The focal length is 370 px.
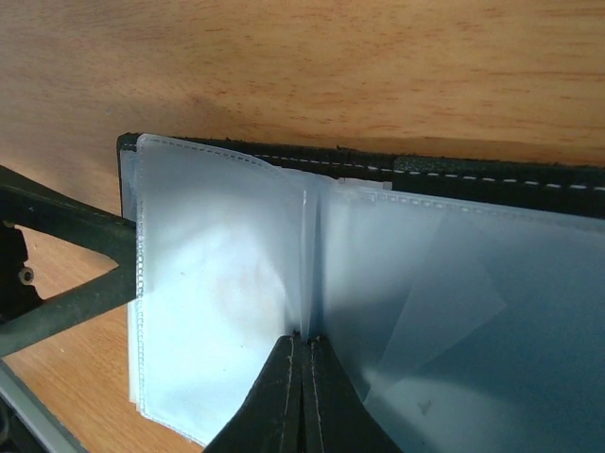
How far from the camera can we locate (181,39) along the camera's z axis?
10.2cm

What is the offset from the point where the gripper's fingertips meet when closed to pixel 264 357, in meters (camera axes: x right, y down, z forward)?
(-0.010, 0.001, 0.001)

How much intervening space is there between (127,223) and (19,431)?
0.293 m

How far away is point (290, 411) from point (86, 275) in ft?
0.477

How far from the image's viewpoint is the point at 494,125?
6.3 cm

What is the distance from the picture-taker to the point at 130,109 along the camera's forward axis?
0.400ft

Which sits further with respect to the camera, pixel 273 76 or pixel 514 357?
pixel 273 76

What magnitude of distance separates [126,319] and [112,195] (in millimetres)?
54

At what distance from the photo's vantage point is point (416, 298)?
7.3cm

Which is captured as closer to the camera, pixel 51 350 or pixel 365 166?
pixel 365 166

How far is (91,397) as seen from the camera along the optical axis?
0.201m

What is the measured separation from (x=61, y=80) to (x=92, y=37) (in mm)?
30

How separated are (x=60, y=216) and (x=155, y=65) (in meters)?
0.053

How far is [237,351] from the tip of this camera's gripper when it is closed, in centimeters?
1.8

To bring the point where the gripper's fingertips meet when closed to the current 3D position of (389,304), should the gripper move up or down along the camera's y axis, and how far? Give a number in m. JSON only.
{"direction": "up", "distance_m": 0.017}

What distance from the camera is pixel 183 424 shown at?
0.121 m

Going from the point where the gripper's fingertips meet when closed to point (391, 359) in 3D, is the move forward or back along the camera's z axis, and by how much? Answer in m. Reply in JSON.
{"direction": "back", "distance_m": 0.017}

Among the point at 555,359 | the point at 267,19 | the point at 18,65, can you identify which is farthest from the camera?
the point at 18,65

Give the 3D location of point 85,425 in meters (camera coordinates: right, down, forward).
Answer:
(-0.126, 0.119, 0.216)

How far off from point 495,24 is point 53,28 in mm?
154

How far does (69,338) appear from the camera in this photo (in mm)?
200

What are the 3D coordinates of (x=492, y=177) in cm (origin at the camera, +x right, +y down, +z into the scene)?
(3.3, -0.8, 6.3)

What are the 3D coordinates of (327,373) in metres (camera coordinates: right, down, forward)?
(0.005, 0.029, 0.071)

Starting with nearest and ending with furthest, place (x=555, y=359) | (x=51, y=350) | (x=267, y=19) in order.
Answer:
(x=555, y=359) < (x=267, y=19) < (x=51, y=350)

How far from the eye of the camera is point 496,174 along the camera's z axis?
63 mm

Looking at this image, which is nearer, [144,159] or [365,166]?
[365,166]

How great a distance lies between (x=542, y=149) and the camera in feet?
0.198
